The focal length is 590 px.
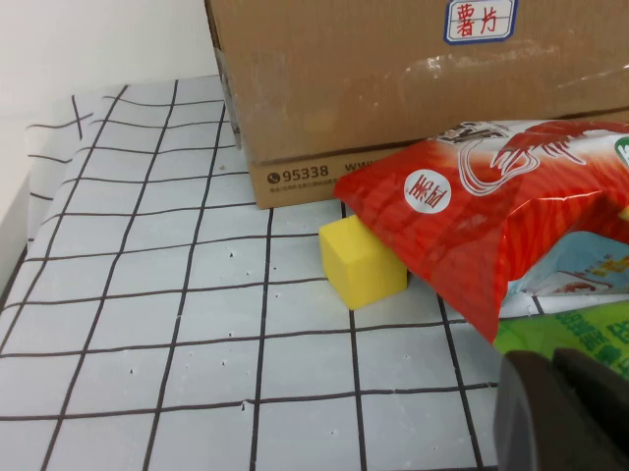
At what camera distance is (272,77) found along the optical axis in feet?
1.089

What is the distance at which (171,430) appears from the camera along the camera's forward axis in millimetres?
276

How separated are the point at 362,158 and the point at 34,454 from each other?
9.51 inches

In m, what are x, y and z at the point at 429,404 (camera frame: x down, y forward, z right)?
(0.074, 0.273, 0.055)

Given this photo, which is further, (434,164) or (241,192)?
(241,192)

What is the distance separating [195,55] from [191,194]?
20.8 cm

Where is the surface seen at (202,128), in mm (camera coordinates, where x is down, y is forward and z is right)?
(-96, 493, -89)

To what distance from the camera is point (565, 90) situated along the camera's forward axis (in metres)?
0.357

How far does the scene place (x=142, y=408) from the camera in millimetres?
288

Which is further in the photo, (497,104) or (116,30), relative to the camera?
(116,30)

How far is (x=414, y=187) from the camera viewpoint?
0.936 feet

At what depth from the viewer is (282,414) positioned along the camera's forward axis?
0.909ft

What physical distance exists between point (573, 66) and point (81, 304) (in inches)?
12.50

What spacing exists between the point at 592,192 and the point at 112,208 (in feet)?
1.022

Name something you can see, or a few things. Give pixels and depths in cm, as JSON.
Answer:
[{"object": "yellow foam block", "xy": [361, 261], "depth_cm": 29.9}]

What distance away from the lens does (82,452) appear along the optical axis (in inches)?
10.74

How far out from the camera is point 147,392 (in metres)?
0.295

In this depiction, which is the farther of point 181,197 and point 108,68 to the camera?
point 108,68
